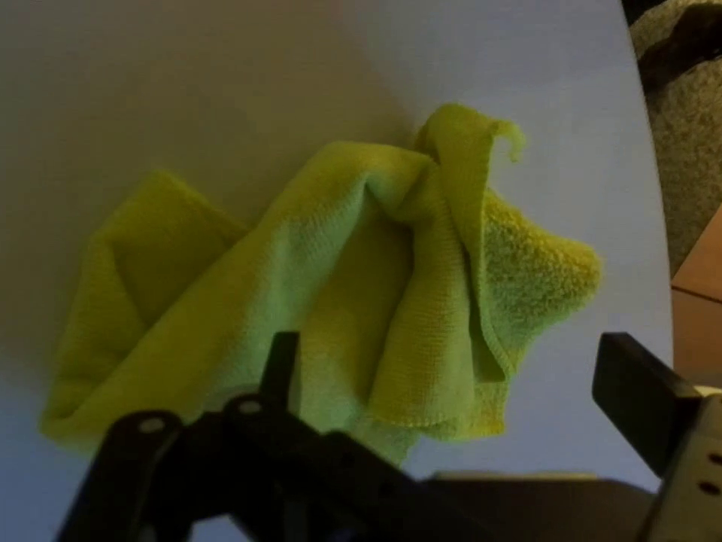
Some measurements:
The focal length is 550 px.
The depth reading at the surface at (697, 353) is 1425 mm.
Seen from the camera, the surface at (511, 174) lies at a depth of 254 mm.
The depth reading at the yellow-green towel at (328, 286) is 194 mm.
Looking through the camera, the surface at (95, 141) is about 174 mm away.
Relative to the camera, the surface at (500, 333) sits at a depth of 199 mm.
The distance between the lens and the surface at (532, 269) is 189 mm.
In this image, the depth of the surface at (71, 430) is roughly 172 mm.
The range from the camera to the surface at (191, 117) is 184 mm.
